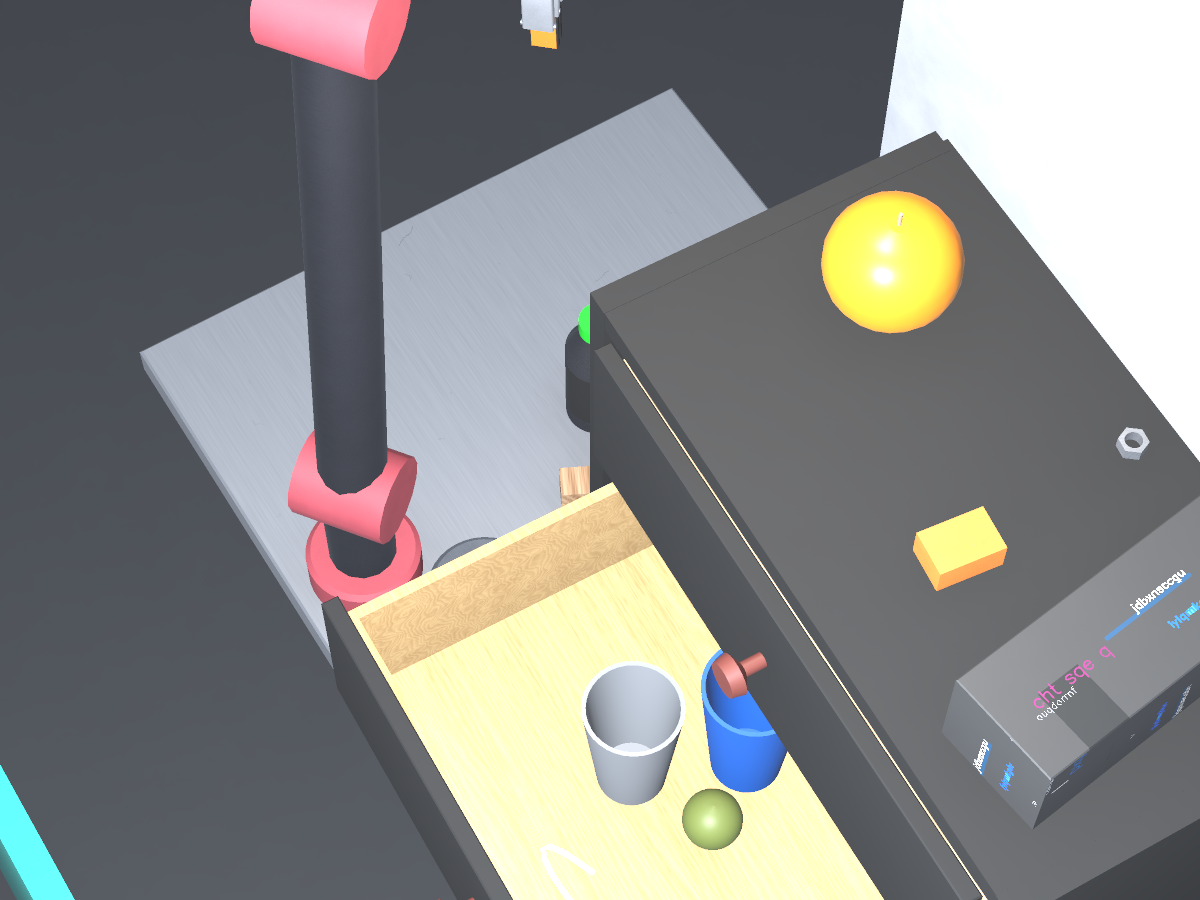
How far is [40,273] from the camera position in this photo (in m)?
3.010

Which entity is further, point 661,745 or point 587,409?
point 587,409

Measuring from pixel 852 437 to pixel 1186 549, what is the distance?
0.705 ft

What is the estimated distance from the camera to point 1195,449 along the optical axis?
7.617 ft

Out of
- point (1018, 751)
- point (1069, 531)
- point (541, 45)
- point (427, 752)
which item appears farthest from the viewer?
point (541, 45)

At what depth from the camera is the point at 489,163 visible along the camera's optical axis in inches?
121.61

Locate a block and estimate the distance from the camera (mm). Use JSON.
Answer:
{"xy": [573, 483], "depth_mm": 2060}

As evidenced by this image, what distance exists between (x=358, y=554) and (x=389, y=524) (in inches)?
2.34

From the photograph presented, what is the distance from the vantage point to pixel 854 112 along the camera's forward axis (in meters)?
3.127

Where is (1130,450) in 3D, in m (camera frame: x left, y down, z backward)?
(-0.309, 0.000, -1.563)

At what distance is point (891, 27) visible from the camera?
319.1 cm

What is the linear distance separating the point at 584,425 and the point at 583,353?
92 mm

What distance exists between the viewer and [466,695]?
1.813m

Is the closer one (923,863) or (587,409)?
(923,863)

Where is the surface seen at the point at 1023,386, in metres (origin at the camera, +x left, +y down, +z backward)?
(-0.251, -0.038, -1.595)

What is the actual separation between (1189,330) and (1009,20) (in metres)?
0.300

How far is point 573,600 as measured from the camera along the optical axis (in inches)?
72.80

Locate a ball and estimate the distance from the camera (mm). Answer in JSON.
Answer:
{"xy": [712, 819], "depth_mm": 1727}

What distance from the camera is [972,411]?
1.586 metres
